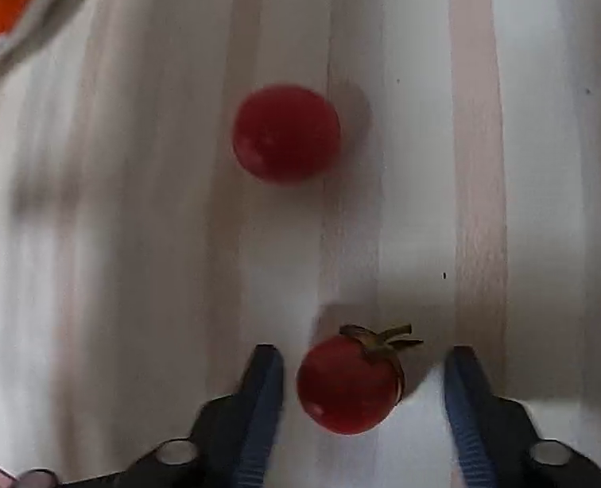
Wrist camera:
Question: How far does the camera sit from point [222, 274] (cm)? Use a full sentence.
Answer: Seen from the camera, point [222, 274] lies at a depth of 15.7 cm.

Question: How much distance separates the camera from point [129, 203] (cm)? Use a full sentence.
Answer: The camera is separated from point [129, 203] by 17.6 cm.

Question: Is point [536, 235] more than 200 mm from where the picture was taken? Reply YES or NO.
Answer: NO

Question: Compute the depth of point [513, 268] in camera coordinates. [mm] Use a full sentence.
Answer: Point [513, 268] has a depth from the camera of 122 mm.

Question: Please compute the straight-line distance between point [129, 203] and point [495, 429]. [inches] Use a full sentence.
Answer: The distance from point [129, 203] to point [495, 429] is 5.7 in.

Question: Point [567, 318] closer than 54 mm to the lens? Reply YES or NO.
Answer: NO

